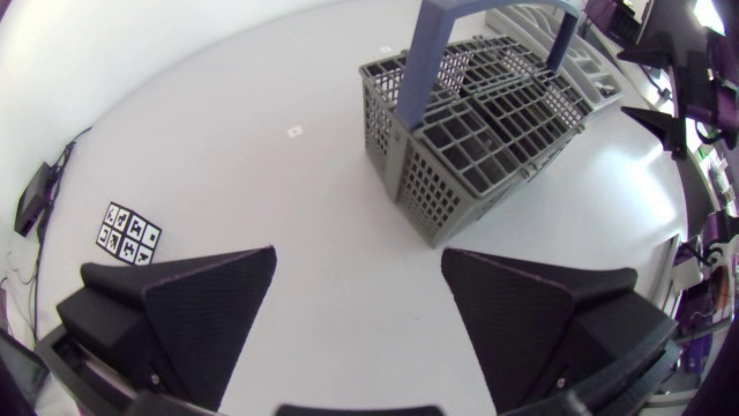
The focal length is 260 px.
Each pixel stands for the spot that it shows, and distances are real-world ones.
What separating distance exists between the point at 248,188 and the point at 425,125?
21.6 cm

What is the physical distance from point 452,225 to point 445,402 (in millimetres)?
175

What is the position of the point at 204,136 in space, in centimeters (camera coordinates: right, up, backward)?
(-22.5, 7.6, -33.2)

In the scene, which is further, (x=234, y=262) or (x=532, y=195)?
(x=532, y=195)

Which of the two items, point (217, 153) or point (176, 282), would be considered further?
point (217, 153)

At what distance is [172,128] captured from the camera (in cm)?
34.6

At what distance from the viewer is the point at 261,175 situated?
0.298 m

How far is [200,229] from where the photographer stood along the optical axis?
0.265 meters

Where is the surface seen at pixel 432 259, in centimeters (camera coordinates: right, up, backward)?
(7.3, -7.0, -24.7)

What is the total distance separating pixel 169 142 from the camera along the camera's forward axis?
33.3 cm

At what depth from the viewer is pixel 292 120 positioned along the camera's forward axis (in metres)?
0.337

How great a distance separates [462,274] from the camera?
3.53 inches

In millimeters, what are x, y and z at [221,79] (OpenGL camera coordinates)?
(-249, 198, -398)

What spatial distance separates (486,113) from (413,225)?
0.133 metres

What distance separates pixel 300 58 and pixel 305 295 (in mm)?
378

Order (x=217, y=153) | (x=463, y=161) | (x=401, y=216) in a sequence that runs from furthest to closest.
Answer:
1. (x=217, y=153)
2. (x=401, y=216)
3. (x=463, y=161)

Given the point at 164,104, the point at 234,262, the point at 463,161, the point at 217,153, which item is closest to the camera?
the point at 234,262

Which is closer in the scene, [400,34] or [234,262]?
[234,262]

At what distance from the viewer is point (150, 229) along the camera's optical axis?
24.2 centimetres

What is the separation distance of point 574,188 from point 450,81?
10.12 inches

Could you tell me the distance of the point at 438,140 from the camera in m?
0.168

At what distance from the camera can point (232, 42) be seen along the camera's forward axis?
466 mm

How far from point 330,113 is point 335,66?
111 mm
